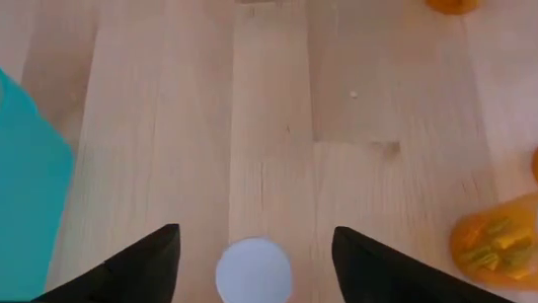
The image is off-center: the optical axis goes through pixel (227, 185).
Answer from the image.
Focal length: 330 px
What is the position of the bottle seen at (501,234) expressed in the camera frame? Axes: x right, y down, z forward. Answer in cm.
(12.4, 2.2, 14.7)

